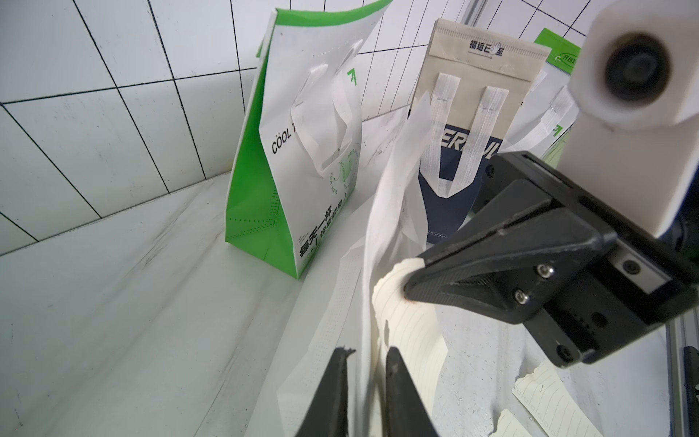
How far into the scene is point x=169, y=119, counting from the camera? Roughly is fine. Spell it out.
three hundred eleven millimetres
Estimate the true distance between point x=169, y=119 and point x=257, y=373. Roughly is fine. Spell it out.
three hundred seven millimetres
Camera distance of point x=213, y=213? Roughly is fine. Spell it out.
three hundred forty millimetres
